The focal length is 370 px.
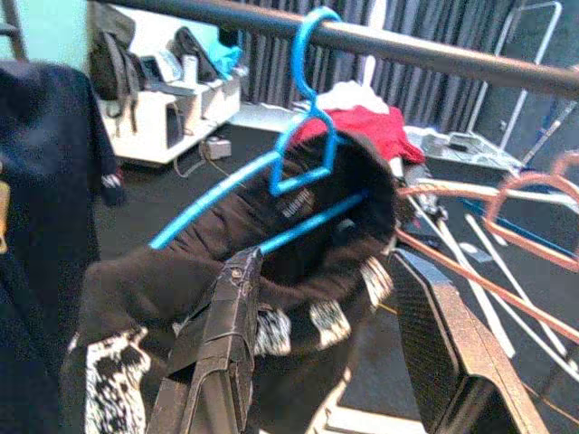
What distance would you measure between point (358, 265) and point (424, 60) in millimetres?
166

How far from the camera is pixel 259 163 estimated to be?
0.275 m

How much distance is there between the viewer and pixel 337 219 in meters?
0.338

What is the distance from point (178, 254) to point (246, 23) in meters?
0.174

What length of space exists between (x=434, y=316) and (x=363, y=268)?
0.230m

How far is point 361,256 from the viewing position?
0.308m

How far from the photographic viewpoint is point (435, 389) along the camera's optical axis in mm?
76

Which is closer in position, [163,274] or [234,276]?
[234,276]

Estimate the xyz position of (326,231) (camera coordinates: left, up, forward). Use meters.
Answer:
(-0.034, -0.017, 0.334)

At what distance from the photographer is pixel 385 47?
0.867 ft

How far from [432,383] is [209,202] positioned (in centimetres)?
20.7

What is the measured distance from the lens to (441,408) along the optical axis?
0.242ft

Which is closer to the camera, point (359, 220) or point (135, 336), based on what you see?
point (135, 336)

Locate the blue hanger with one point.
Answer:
(303, 136)

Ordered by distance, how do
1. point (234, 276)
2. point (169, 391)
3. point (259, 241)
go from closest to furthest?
point (169, 391), point (234, 276), point (259, 241)

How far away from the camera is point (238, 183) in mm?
262

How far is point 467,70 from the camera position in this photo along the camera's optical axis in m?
0.265

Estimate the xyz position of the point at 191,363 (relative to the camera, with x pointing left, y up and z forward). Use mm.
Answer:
(19, -29, 71)
